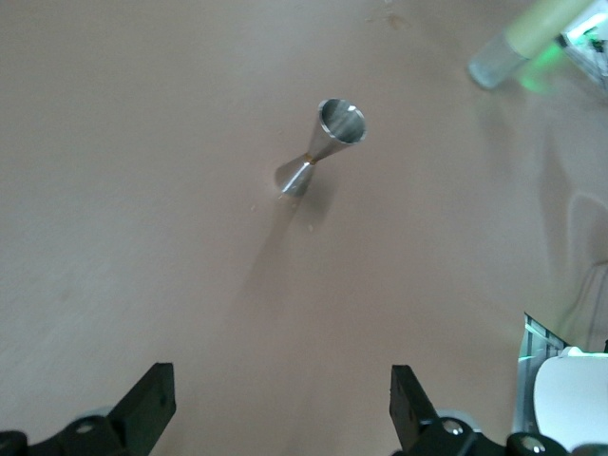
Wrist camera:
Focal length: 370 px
the jigger left or right of hand	Right.
tool tip to the jigger along axis	16 centimetres.
hand-cam up/down offset from the tool axis to the jigger	13 centimetres up.
